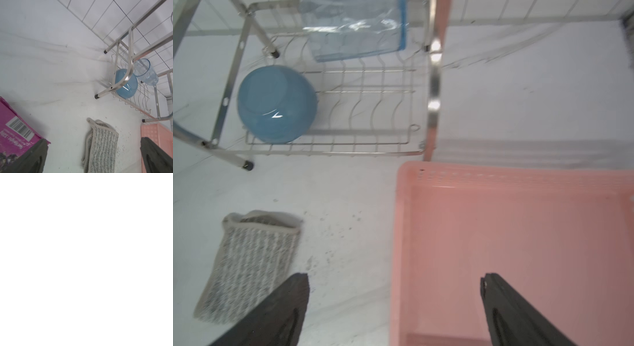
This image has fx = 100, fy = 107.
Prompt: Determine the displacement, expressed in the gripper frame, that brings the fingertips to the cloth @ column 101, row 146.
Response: 1.8 inches right, 8.7 inches down, 5.4 inches forward

